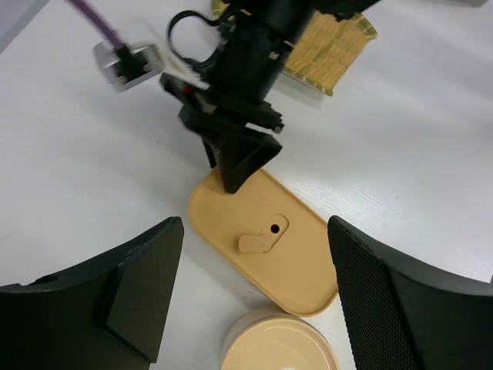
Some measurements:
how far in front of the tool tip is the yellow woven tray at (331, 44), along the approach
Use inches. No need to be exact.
Roughly 14 inches.
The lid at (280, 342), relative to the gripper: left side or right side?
Right.
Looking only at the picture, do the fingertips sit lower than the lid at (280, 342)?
No.
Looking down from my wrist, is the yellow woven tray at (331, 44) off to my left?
No.
